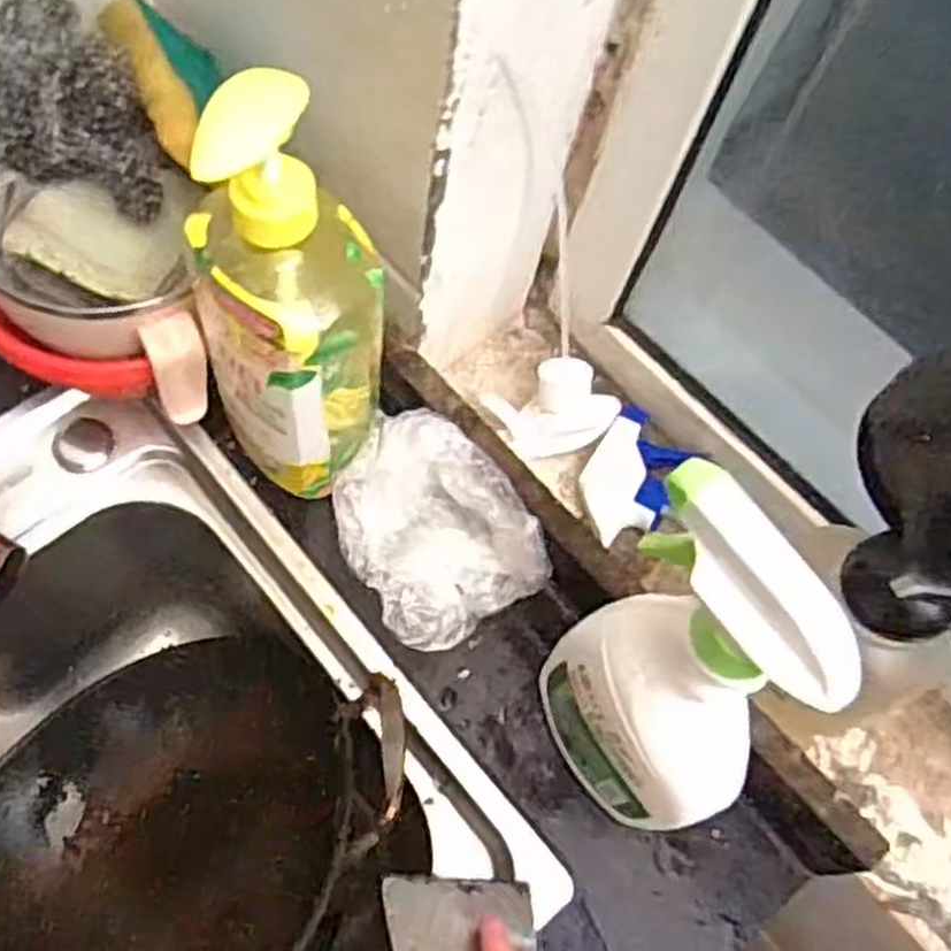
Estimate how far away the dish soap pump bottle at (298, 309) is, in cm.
45.3
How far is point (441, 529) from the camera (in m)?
0.49
